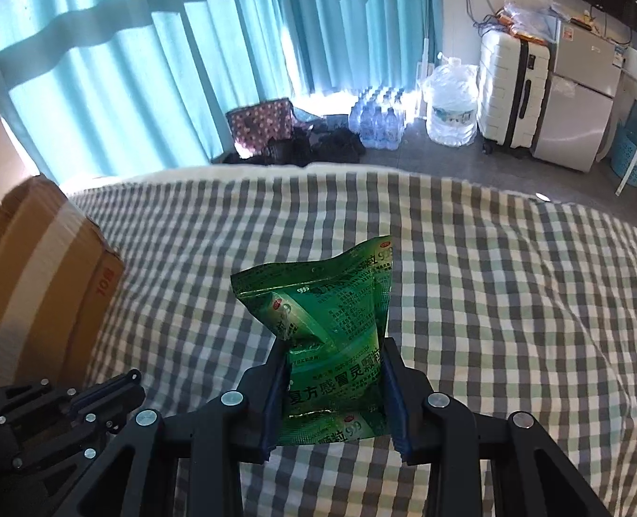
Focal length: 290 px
What's the range from the camera to point [294, 408] (centimetres)?
Answer: roughly 9.8 centimetres
What's the range from the camera to the white suitcase at [511, 89] (centimetres)?
Answer: roughly 92.9 centimetres
What's the range from the camera to point [452, 71] (centimetres)?
Answer: roughly 104.6 centimetres
What's the range from the camera to the green foil sachet at [326, 311] (centimetres)?
Answer: roughly 10.4 centimetres
